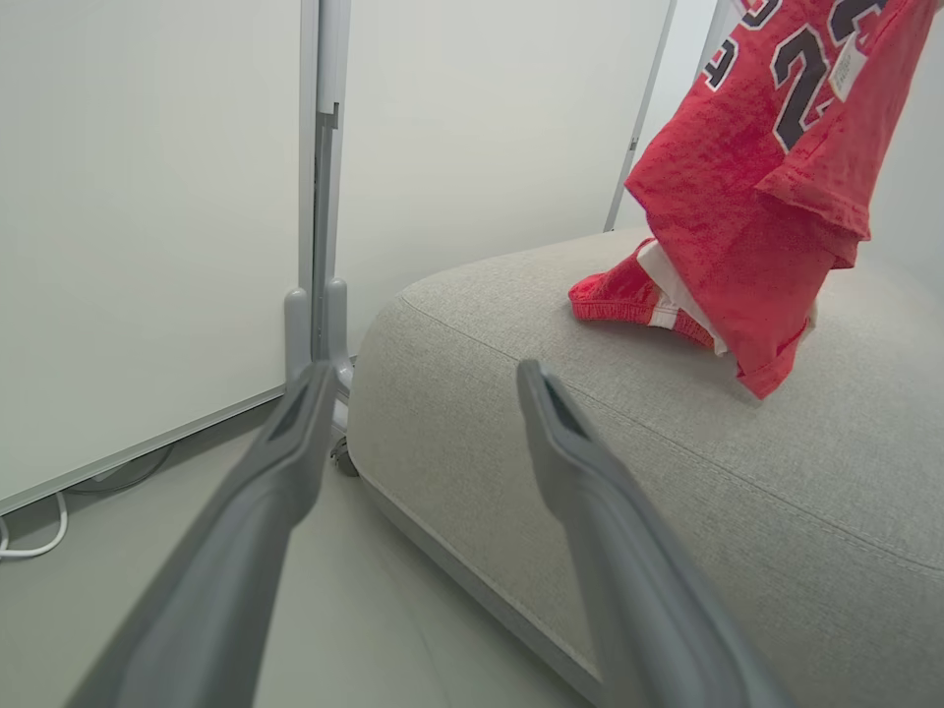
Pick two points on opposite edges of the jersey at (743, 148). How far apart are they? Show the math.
True size ≈ 13.0 cm
Opposite edges: (675, 114), (868, 212)
Apparent size = sqrt((868 - 675)^2 + (212 - 114)^2) = 216 px
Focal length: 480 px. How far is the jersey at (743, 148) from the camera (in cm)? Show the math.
Depth = focal length * true size / apparent size = 480 * 13.0 / 216 = 28.9 cm
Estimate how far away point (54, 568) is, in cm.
53.9
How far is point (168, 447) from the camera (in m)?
0.725
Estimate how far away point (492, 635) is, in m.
0.542
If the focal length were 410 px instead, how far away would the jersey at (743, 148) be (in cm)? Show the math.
Depth = focal length * true size / apparent size = 410 * 13.0 / 216 = 24.7 cm
